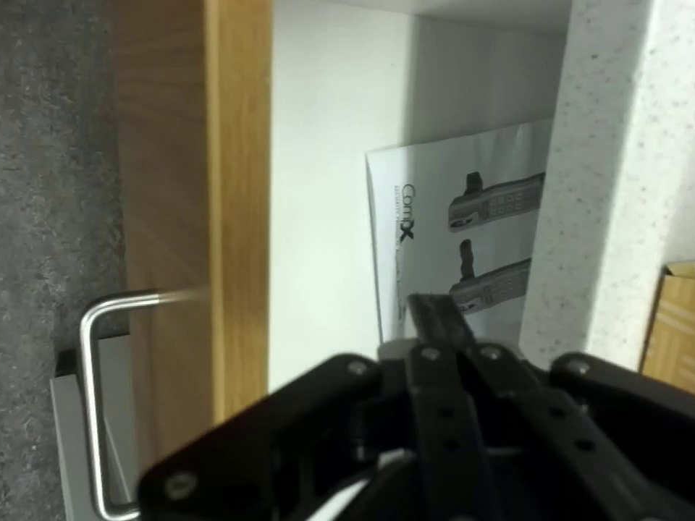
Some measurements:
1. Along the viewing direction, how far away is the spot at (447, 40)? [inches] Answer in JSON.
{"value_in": 12.1}
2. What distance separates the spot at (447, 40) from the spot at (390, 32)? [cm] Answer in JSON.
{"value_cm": 3.9}
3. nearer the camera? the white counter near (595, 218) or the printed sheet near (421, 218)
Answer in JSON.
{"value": "white counter"}
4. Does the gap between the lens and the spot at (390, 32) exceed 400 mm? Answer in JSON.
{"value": false}
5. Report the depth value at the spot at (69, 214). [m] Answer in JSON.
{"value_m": 0.898}
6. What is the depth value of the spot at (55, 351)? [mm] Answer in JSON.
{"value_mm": 945}
